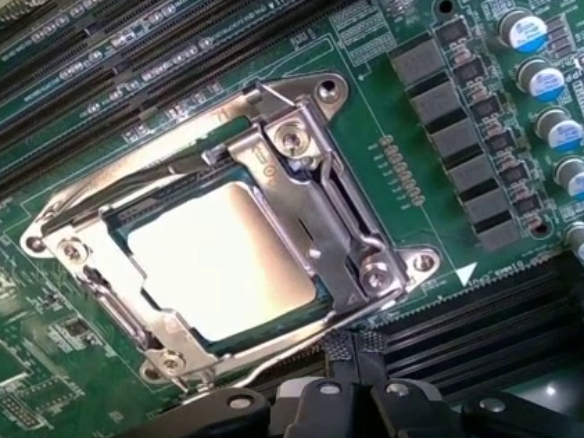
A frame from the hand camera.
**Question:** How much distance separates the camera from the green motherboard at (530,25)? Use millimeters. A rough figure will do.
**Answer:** 111

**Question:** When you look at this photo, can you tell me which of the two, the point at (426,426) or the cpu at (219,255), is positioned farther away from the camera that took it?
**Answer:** cpu at (219,255)

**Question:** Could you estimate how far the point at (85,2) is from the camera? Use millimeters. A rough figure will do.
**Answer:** 122

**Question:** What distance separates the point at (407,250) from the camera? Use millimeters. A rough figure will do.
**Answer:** 151

